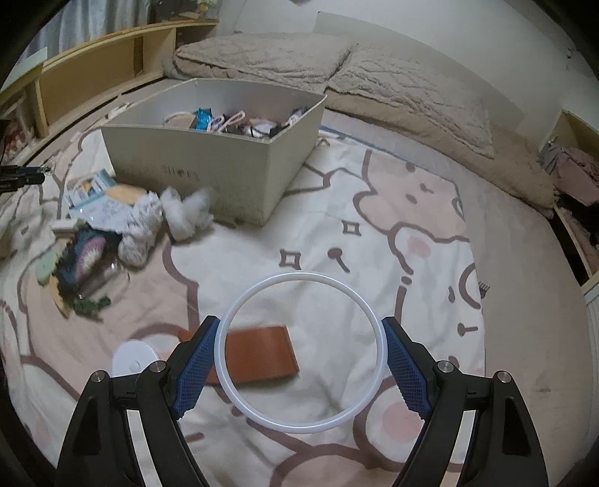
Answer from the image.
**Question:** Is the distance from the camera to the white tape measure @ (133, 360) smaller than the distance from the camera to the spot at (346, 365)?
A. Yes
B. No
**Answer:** A.

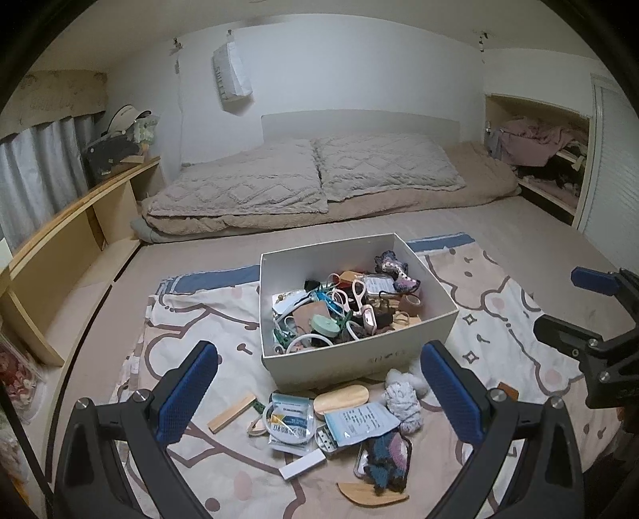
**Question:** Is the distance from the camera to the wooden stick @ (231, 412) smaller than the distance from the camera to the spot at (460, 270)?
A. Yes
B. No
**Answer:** A.

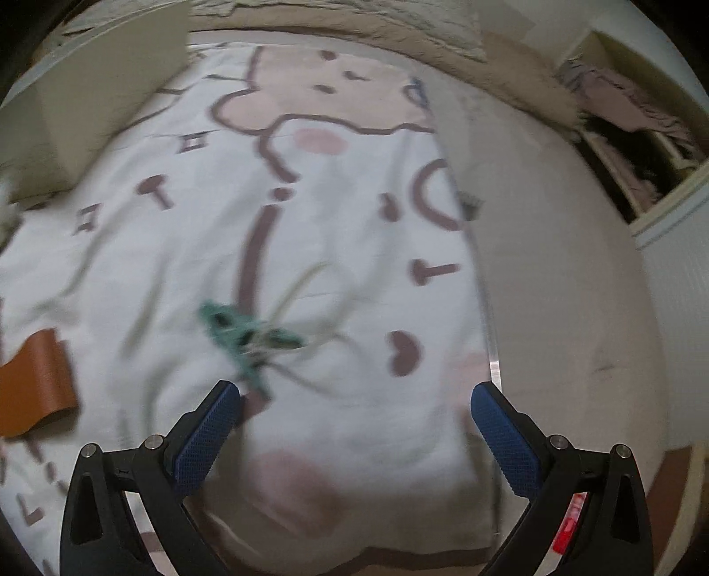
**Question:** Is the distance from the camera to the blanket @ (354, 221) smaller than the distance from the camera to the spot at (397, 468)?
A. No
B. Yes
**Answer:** A.

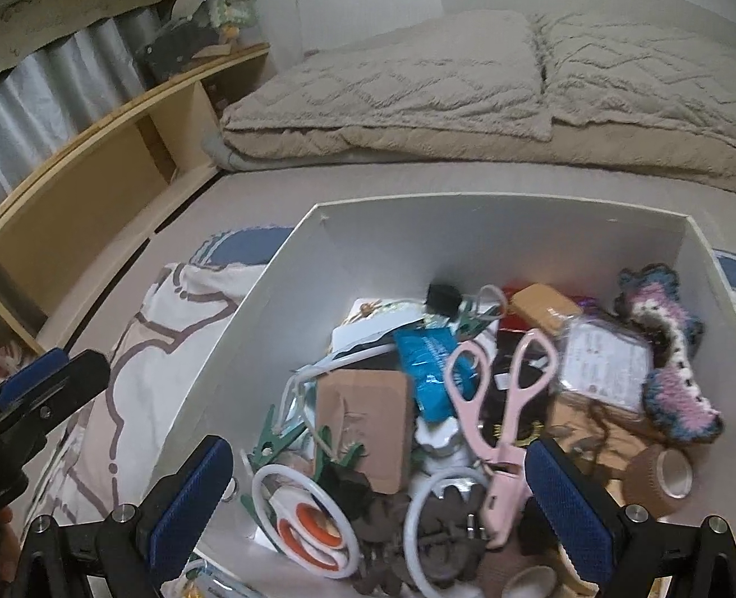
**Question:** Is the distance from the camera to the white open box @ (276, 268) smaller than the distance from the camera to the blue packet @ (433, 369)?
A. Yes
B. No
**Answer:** B.

